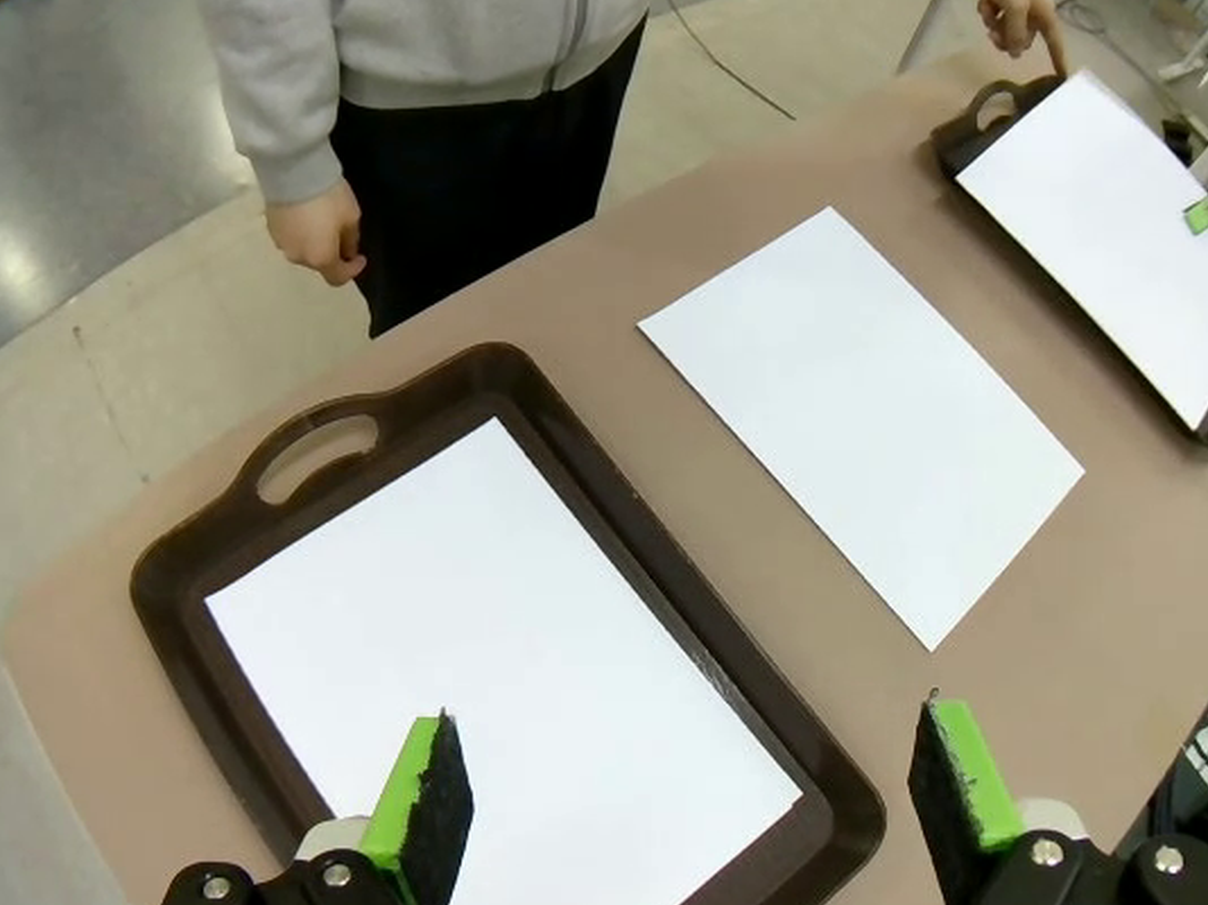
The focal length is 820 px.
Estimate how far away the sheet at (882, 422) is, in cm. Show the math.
Real size ≈ 29.2 cm
Opposite edges: (740, 264), (1008, 562)
Size in pixels = sqrt((1008 - 740)^2 + (562 - 264)^2) = 401 px
Depth = focal length * real size / size in pixels = 820 * 29.2 / 401 = 59.7 cm
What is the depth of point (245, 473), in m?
0.438
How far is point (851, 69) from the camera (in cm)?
212.8
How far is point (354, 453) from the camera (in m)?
0.479
